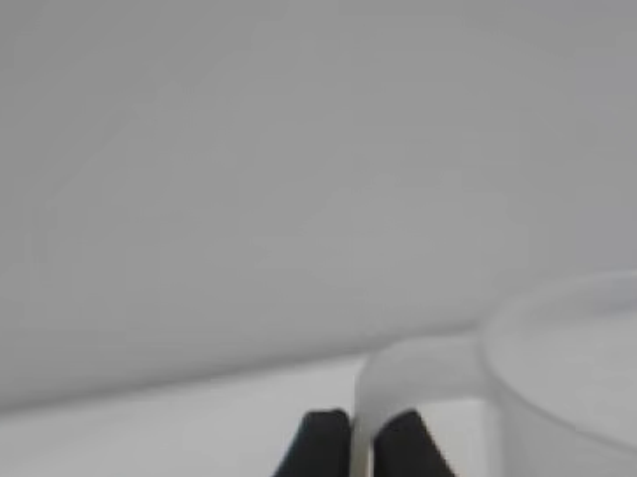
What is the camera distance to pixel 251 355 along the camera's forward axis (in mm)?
433

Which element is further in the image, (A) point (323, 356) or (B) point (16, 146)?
(A) point (323, 356)

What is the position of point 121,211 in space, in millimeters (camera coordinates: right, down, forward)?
(-82, -11, 386)

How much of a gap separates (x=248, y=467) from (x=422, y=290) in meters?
0.121

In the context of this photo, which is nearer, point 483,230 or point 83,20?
point 83,20

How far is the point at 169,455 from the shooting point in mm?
380

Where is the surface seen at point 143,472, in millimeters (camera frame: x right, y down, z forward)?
(-72, 96, 373)

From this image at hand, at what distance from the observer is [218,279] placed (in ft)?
1.344

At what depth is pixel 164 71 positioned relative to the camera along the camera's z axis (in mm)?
357

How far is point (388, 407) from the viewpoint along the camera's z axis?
0.390 m

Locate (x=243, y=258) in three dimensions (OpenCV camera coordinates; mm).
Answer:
(-34, 9, 406)

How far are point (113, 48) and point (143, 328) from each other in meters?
0.132

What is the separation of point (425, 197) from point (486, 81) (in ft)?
0.189

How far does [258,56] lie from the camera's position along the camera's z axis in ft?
1.176

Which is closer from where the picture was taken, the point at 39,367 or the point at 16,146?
the point at 16,146

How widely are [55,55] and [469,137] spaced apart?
6.67 inches

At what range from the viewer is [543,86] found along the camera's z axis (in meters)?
0.380

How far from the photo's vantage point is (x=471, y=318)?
1.452 feet

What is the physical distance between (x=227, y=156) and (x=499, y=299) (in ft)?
0.501

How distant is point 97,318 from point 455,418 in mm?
165

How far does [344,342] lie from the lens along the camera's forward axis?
438mm
